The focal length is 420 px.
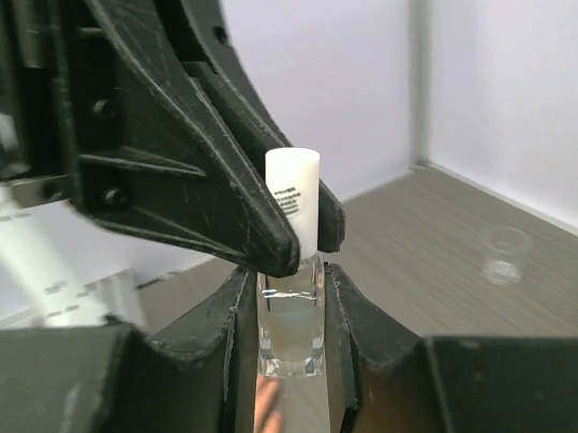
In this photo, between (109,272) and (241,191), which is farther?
(109,272)

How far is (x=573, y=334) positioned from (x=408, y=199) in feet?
1.339

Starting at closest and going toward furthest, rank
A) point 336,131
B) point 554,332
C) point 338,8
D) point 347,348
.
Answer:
1. point 347,348
2. point 554,332
3. point 338,8
4. point 336,131

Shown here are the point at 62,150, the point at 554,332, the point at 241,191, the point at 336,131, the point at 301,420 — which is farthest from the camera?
the point at 336,131

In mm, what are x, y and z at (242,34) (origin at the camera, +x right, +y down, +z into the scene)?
(-80, -317, 738)

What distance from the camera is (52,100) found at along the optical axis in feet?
0.443

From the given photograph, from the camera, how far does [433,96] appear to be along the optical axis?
942 mm

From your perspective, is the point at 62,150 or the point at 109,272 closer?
the point at 62,150

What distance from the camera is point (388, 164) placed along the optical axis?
1.012 metres

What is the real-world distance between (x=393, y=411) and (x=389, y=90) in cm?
94.7

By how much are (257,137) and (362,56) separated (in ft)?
2.629

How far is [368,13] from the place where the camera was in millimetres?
820

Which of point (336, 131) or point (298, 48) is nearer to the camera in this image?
point (298, 48)

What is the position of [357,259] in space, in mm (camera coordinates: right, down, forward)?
(122, 77, 741)

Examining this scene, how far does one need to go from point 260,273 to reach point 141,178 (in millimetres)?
50

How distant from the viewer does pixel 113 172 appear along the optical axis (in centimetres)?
14.1

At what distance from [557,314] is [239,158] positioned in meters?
0.615

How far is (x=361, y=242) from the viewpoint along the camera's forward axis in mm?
780

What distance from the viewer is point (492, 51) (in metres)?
0.762

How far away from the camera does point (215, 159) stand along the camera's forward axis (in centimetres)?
11.6

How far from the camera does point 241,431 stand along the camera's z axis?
9.4 centimetres

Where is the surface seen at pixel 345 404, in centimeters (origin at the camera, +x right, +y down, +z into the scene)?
(0.9, 2.9, 6.4)

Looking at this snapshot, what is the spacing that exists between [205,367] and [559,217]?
34.16 inches
